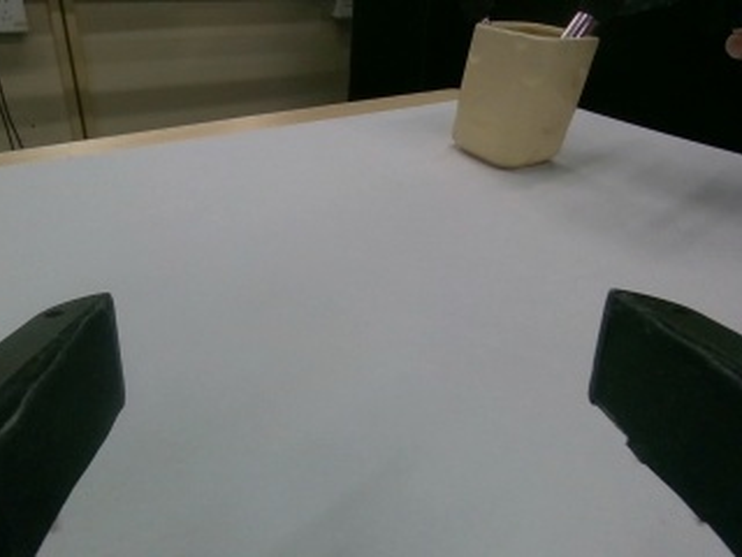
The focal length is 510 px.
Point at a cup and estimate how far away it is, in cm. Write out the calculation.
Pixel: (525, 73)
Opposite edges: (464, 81), (574, 109)
Apparent span = √((574 - 464)² + (109 - 81)²) = 114 px
True span ≈ 9.6 cm
Depth = focal length · true span / apparent span = 510 · 9.6 / 114 = 42.9 cm
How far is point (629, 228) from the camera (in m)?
0.366
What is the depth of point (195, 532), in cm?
16.2
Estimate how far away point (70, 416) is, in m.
0.073
